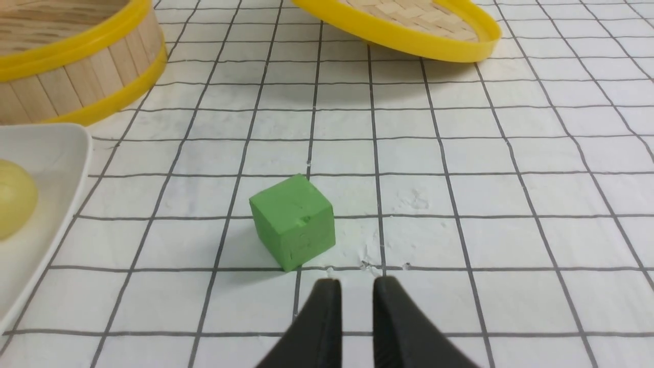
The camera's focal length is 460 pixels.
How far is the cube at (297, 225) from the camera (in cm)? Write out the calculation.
Actual size ≈ 4.8 cm
Endpoints: (273, 185), (316, 256)
Size in the image = √((316 - 273)² + (256 - 185)²) = 83 px
Distance from the camera = focal length × actual size / size in the image = 460 × 4.8 / 83 = 26.6 cm
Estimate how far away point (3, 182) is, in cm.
26.5
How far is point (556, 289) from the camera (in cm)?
25.3
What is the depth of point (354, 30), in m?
0.354
